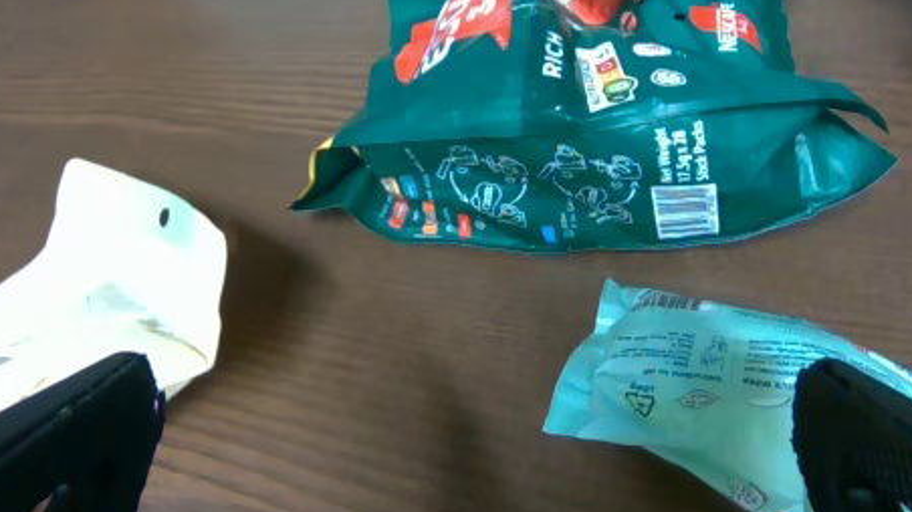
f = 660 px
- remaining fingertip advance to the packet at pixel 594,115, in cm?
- Approximately 14.4 centimetres.
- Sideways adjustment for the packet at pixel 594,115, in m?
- Approximately 0.043 metres to the right.
